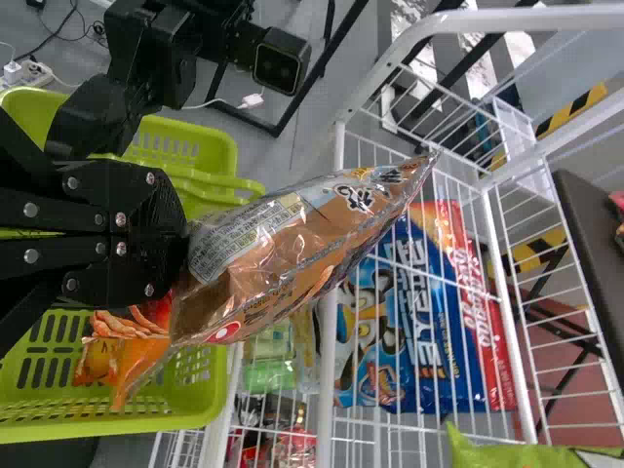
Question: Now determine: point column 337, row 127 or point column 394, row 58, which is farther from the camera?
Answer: point column 337, row 127

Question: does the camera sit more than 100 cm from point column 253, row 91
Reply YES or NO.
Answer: YES

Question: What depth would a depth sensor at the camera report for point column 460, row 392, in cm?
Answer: approximately 43.2 cm

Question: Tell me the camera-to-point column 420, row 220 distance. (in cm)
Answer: approximately 51.8 cm

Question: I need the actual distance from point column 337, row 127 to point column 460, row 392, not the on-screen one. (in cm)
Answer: approximately 34.2 cm

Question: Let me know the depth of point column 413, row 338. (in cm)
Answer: approximately 45.9 cm

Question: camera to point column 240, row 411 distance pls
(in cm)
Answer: approximately 77.1 cm

